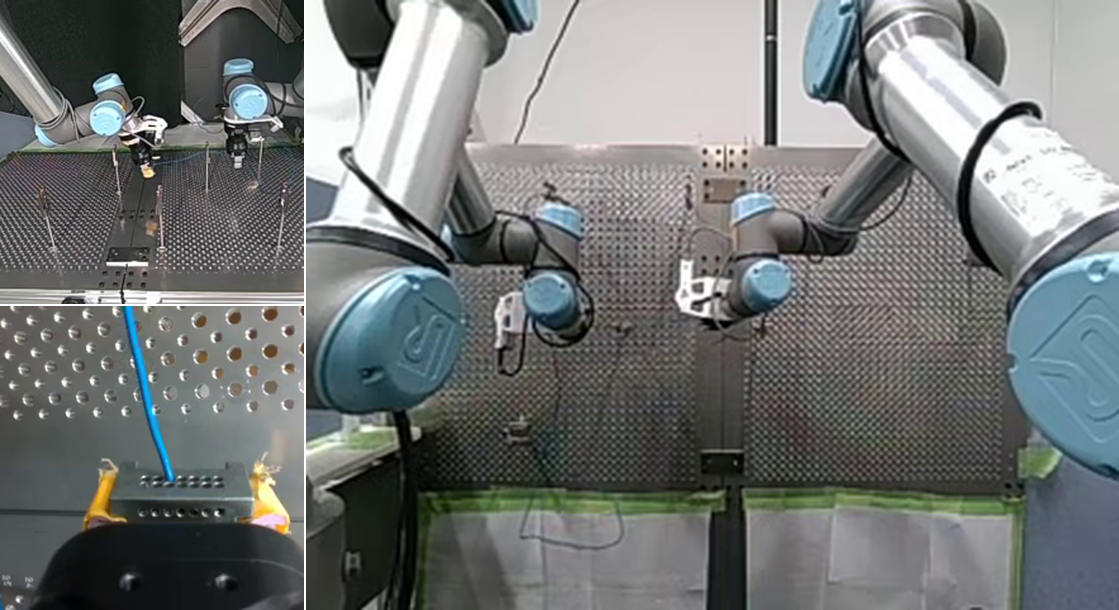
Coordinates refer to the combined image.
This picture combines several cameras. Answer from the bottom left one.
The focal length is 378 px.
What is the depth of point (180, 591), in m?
0.070
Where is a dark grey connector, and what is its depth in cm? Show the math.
Pixel: (179, 501)
Edges: (113, 492), (251, 492)
Size in the image = 251 − 113 = 138 px
Physical size ≈ 4.1 cm
Distance = focal length × physical size ÷ size in the image = 378 × 4.1 ÷ 138 = 11.2 cm
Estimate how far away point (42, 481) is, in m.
0.270
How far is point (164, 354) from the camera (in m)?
0.231
